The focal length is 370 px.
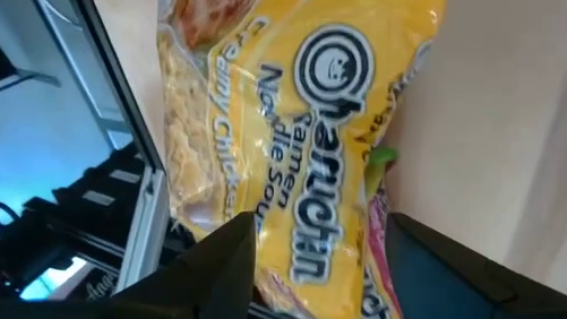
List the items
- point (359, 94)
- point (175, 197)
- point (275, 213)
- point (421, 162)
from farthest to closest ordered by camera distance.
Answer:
point (175, 197) > point (421, 162) > point (275, 213) > point (359, 94)

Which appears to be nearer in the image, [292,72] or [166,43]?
[292,72]

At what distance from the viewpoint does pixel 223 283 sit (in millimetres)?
69

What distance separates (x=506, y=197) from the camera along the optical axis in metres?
0.15

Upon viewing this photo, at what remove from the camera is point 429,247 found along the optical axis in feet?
0.26

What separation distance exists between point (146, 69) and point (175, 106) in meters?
0.09

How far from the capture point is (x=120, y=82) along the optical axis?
0.25 metres

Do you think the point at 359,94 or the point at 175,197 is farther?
the point at 175,197

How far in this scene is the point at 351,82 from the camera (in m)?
0.10

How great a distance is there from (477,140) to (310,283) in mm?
86

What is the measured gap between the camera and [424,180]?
0.541 feet

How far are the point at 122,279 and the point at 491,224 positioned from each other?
0.875 feet

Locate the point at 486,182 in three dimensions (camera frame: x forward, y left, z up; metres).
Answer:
(0.151, -0.085, -0.010)

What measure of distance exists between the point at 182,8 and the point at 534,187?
15.3 cm

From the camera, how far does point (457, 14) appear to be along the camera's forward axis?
0.12m

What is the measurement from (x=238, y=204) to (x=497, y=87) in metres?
0.10

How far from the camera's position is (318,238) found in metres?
0.13

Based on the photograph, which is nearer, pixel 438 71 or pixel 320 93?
pixel 320 93

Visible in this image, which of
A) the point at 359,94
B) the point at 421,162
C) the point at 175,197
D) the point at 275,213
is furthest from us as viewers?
the point at 175,197

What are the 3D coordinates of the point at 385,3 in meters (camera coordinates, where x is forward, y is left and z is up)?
(0.096, -0.027, 0.041)

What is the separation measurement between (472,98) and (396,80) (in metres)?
0.05

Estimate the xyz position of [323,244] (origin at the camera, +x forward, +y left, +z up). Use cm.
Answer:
(12.7, -1.4, -3.0)

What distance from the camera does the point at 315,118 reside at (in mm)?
112
